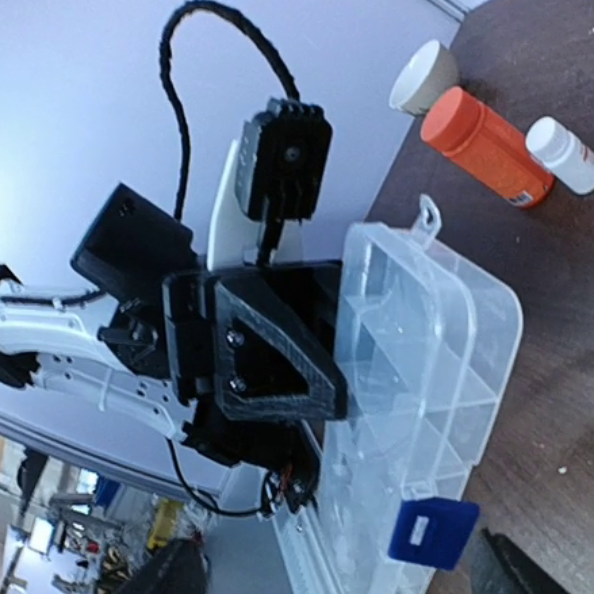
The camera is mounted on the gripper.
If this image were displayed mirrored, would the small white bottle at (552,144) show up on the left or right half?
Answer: left
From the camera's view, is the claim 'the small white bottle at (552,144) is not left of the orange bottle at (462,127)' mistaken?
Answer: no
